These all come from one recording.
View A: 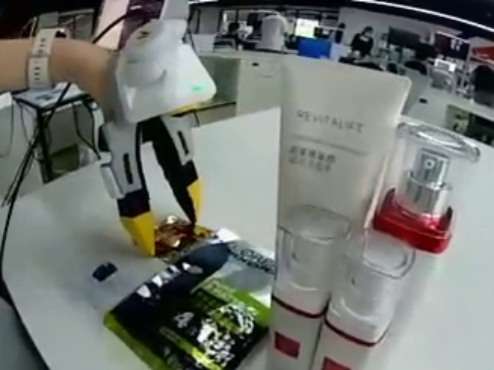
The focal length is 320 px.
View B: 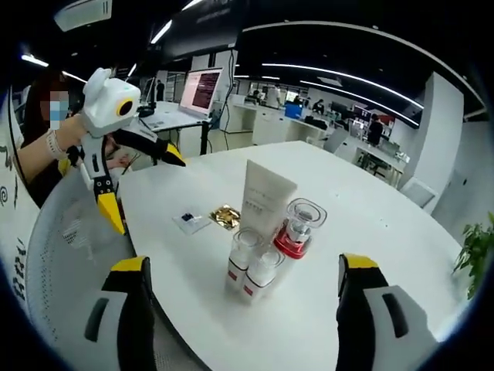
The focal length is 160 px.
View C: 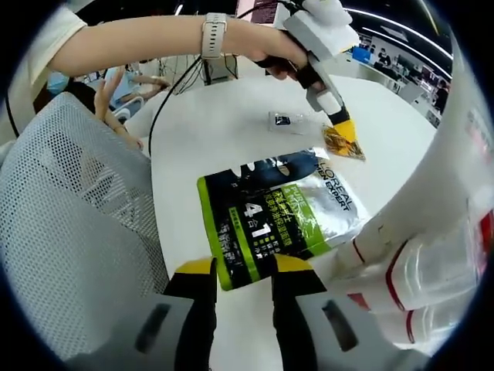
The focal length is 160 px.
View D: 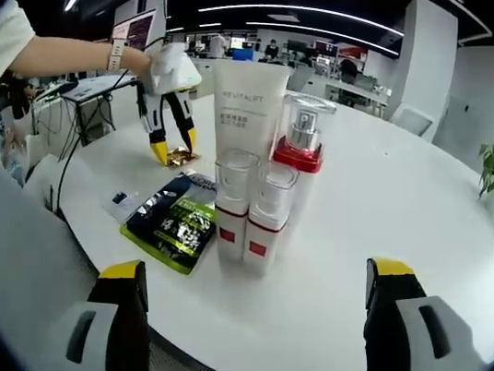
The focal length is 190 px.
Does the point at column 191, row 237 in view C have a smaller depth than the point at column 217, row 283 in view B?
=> yep
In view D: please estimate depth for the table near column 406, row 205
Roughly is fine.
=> 29cm
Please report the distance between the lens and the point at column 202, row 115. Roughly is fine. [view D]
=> 57cm
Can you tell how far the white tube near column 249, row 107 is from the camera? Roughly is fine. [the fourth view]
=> 14cm
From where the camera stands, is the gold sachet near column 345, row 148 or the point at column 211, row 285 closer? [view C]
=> the point at column 211, row 285
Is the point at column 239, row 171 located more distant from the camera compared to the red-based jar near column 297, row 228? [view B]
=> yep
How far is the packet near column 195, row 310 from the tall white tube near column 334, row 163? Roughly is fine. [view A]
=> 16cm
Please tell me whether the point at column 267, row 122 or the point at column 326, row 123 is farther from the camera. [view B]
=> the point at column 267, row 122
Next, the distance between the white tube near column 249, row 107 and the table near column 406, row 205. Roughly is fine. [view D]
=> 37cm
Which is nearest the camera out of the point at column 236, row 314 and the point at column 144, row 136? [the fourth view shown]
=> the point at column 236, row 314
